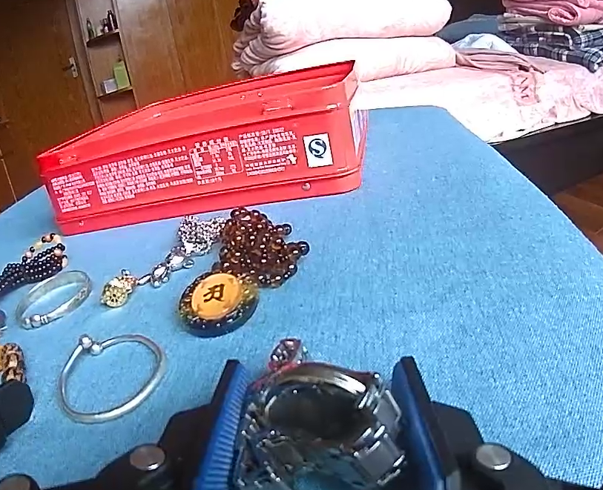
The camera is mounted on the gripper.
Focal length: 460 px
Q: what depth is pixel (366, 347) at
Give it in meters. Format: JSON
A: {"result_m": 0.146}
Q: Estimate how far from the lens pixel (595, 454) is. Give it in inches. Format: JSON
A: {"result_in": 3.4}
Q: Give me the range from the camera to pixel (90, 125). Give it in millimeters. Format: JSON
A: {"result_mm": 3635}
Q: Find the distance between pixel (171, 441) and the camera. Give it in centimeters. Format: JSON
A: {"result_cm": 8.4}
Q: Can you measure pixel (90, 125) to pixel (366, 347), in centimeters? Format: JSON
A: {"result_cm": 411.4}
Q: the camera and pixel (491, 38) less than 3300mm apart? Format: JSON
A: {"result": true}
